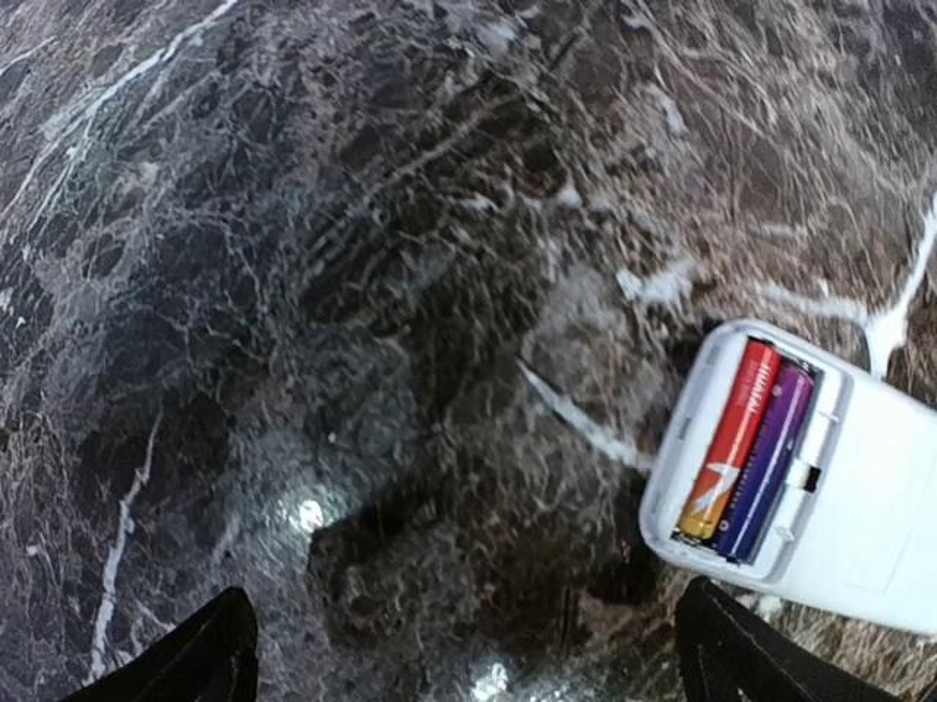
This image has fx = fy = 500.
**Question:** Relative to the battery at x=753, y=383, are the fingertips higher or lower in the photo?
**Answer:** The fingertips are lower in the photo.

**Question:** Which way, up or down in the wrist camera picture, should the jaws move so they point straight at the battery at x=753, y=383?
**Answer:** Nudge it up.

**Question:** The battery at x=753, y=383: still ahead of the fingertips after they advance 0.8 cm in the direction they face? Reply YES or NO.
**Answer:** YES

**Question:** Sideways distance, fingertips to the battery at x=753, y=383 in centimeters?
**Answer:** About 5.9 cm to the right.

